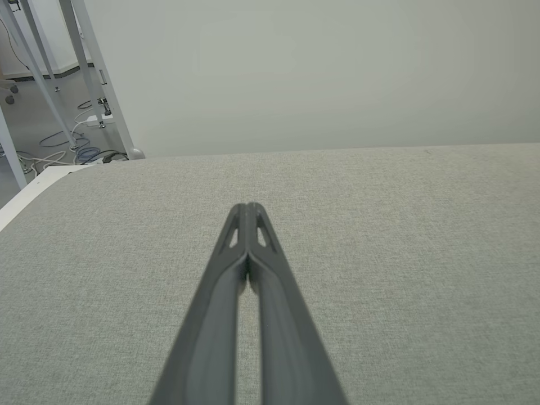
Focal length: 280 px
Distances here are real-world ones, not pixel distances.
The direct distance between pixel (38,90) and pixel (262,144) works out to 265.1cm.
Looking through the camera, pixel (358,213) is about 32.9cm away.
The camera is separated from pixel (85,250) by 29.4cm.
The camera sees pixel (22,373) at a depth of 19.5cm.
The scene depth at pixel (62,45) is 240.5cm.
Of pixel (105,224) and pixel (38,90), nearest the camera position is pixel (105,224).
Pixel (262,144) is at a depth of 71.6cm.
